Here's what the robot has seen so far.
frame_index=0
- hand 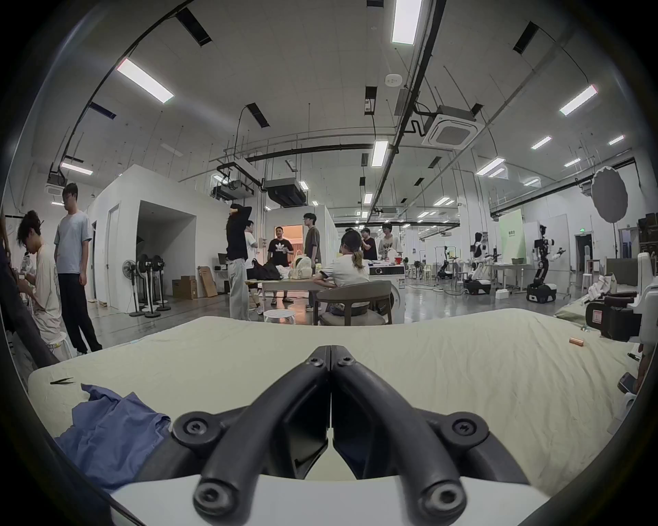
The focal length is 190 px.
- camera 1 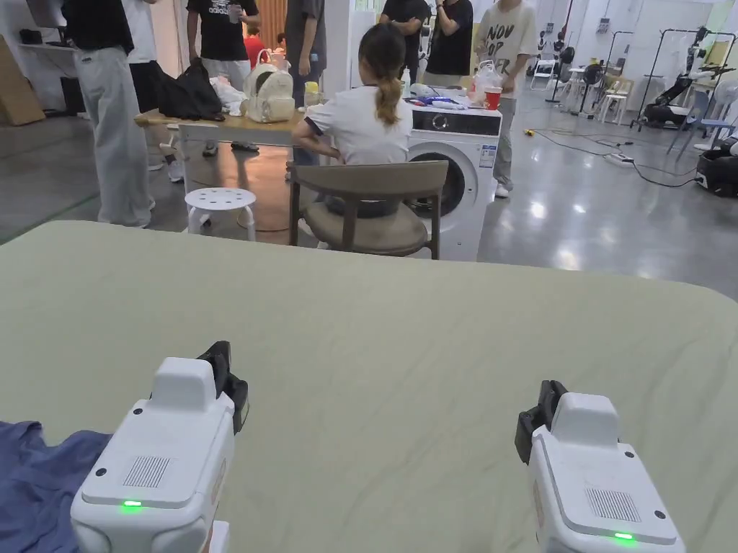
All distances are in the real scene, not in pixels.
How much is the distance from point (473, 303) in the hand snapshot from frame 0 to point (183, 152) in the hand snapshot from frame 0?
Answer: 10.22 m
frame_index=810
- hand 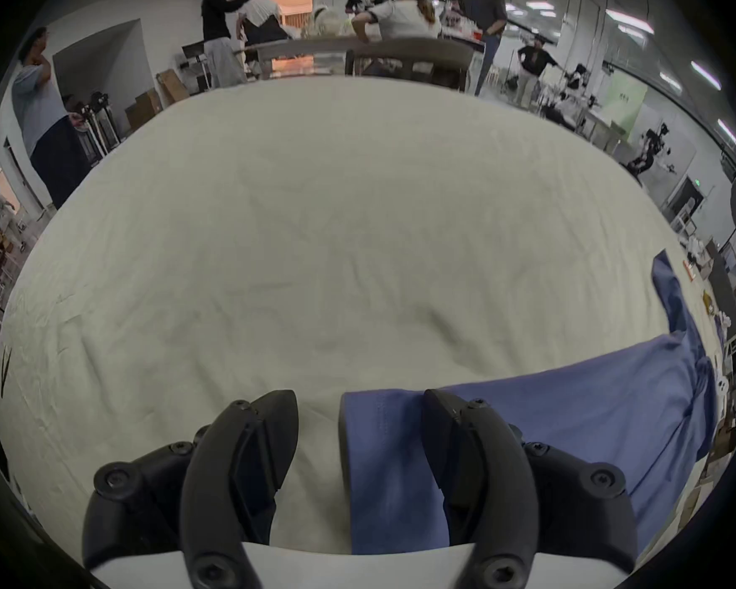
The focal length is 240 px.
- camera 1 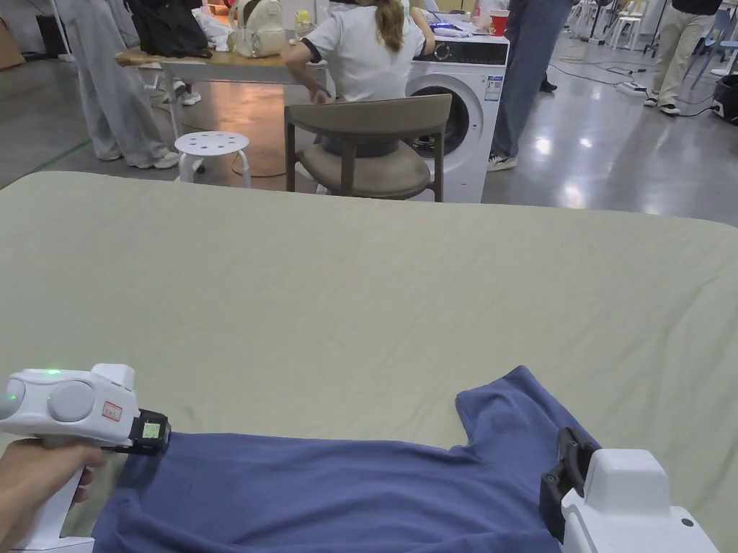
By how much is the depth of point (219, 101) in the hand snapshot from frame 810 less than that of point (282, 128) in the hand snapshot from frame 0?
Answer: 4.82 m
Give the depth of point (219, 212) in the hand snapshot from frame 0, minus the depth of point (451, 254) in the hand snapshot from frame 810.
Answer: 5.52 m
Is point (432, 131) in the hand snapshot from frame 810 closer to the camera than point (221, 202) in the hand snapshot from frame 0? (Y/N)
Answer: Y
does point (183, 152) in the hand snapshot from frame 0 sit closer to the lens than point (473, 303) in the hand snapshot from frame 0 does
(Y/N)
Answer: N
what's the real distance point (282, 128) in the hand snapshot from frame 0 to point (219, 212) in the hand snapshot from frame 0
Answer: 3.48 m
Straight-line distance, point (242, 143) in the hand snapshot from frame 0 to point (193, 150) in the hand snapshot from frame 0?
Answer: 2.08 m
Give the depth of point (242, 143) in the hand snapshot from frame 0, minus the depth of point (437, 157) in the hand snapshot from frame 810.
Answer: 5.47 m
